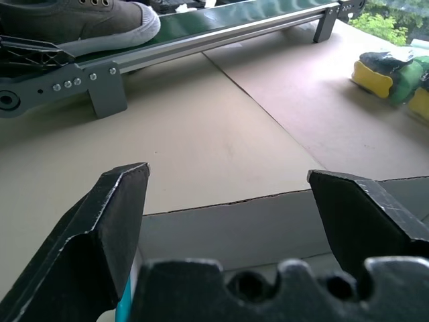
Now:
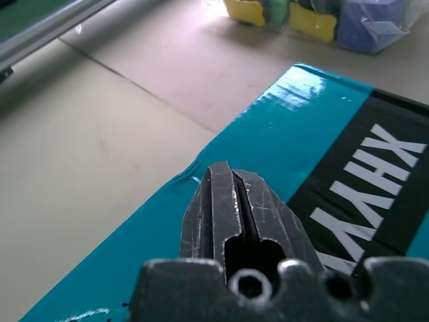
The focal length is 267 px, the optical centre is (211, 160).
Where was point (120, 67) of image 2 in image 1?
[249, 89]
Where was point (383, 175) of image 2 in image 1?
out of view
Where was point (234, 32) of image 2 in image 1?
[354, 94]
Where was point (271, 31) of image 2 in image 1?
[389, 104]
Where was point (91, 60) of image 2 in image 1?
[225, 75]
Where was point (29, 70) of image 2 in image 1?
[172, 66]
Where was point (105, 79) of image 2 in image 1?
[235, 95]
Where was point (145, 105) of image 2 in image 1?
[269, 129]
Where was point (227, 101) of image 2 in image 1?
[344, 151]
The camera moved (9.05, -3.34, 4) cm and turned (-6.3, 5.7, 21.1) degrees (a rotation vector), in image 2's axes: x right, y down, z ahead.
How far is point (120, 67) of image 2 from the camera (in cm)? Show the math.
In image 1: (249, 89)
Lens distortion: small
With the camera's turn undone = (249, 89) rotated by (6.3, -5.7, -21.1) degrees = (189, 53)
Shift in x = 189 - 120 = 69 px
Pixels from centre = 189 - 211 = -22 px
Depth = (focal length * move right - pixels from centre * move ahead) / shift = (267 * 9.05 - (-22) * 4) / 69 = (2416.35 - (-88)) / 69 = 2504.35 / 69 = 36.3 cm
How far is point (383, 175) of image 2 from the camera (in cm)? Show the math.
In image 1: out of view, so can't triangulate
Depth ~ 14.5 cm
